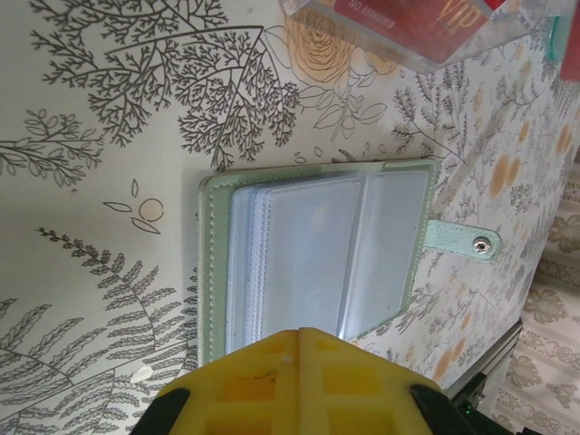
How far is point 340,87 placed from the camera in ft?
0.48

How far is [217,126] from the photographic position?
0.370 feet

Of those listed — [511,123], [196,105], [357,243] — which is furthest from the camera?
[511,123]

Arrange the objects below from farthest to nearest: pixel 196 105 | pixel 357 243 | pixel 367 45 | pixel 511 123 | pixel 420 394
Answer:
1. pixel 511 123
2. pixel 357 243
3. pixel 367 45
4. pixel 196 105
5. pixel 420 394

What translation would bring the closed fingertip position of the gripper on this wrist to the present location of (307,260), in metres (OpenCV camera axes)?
(0.004, -0.017, 0.049)

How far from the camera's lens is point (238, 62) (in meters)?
0.11

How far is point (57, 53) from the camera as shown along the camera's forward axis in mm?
80

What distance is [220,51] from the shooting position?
0.349 ft

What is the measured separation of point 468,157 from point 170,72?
0.23 m

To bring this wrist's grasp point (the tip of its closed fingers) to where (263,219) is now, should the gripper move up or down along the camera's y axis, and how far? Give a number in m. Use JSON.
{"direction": "up", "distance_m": 0.034}

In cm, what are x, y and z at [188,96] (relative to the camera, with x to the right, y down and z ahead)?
(-3.1, -3.6, 10.4)

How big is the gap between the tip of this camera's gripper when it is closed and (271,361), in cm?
2.1

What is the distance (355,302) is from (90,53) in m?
0.16

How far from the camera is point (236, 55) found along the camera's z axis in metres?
0.11

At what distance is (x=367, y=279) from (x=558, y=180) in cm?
49.2

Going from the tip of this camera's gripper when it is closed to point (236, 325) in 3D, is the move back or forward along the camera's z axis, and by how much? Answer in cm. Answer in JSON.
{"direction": "forward", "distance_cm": 3.6}

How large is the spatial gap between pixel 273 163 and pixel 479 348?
473 mm

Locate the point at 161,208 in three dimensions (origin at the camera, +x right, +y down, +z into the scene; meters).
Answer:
(-0.040, -0.003, 0.108)

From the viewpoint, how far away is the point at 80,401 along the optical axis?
4.22 inches

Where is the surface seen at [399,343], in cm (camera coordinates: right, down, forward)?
(8.1, 9.6, 26.9)

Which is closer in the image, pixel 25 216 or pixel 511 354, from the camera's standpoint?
pixel 25 216

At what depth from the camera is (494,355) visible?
22.06 inches

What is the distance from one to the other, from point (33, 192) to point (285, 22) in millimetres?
92

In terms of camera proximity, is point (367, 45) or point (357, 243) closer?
point (367, 45)

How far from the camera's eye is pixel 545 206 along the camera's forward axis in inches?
19.68

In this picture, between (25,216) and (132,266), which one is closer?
(25,216)

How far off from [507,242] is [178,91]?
426 mm
